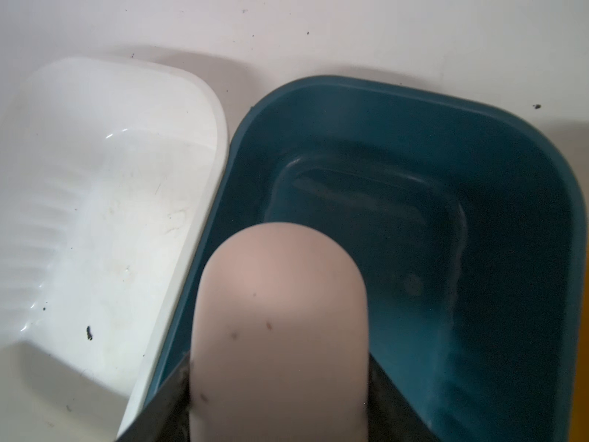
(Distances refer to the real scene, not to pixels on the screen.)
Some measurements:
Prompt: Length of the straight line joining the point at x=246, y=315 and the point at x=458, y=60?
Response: around 243 mm

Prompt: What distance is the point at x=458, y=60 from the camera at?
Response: around 204 mm

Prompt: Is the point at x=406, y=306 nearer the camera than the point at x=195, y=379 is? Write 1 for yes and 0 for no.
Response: 0

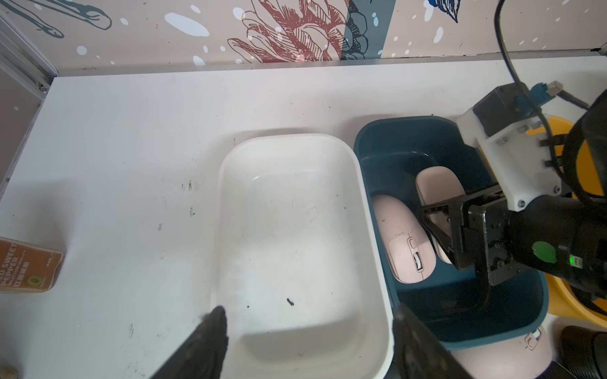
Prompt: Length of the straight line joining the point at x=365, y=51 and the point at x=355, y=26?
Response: around 56 mm

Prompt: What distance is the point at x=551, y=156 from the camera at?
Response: around 171 mm

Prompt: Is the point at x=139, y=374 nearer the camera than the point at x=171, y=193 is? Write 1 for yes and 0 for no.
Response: 1

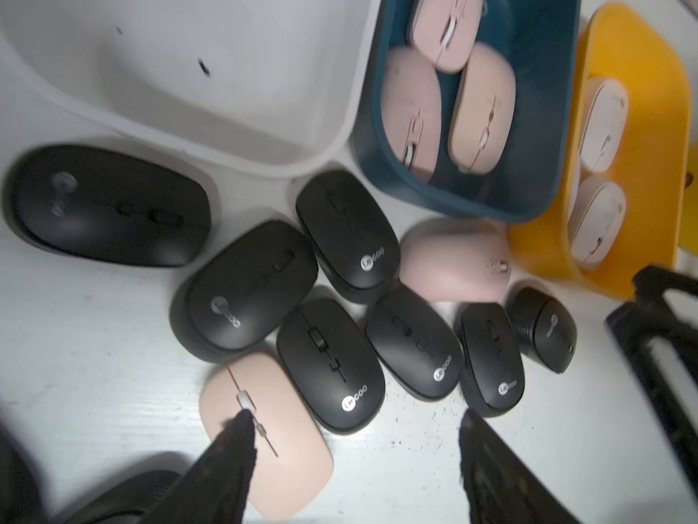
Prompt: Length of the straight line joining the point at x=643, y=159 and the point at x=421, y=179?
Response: around 288 mm

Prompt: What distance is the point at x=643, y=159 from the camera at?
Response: around 317 mm

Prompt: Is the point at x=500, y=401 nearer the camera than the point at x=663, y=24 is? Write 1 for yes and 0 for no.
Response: 1

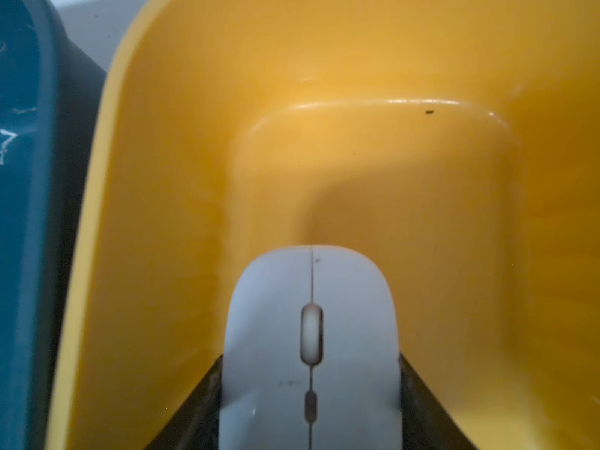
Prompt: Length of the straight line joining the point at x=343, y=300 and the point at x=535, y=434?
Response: around 100 mm

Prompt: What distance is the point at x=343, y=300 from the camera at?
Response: around 77 mm

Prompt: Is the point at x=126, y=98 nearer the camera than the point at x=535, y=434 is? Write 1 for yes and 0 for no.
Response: 1

